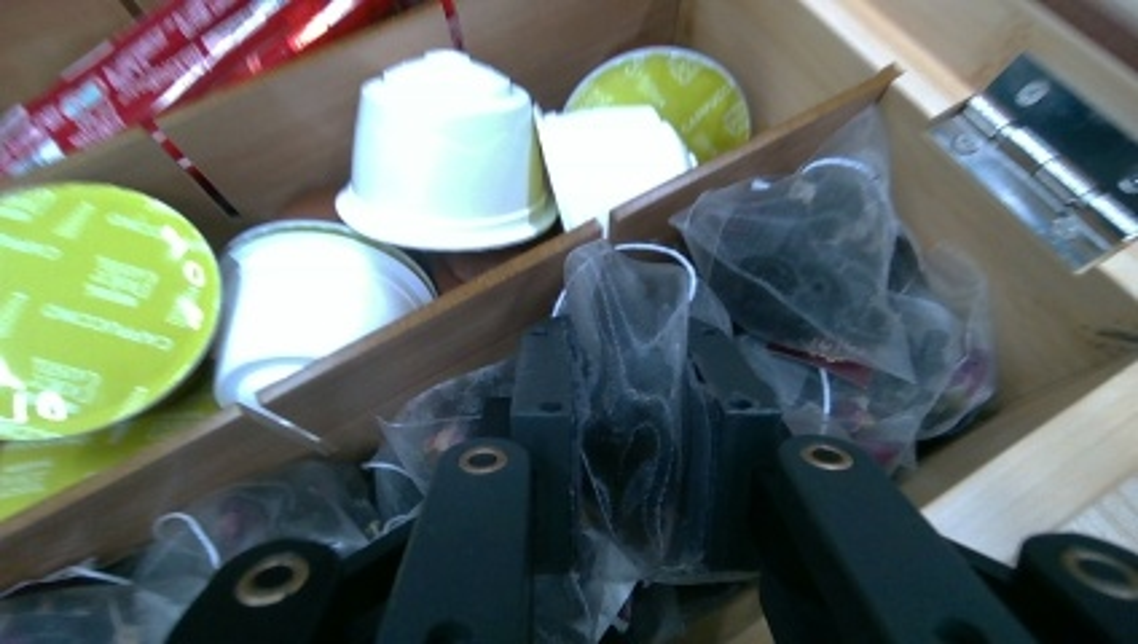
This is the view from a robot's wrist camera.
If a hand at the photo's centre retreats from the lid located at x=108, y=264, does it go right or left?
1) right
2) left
1) right
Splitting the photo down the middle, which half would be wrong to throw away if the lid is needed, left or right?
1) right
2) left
2) left
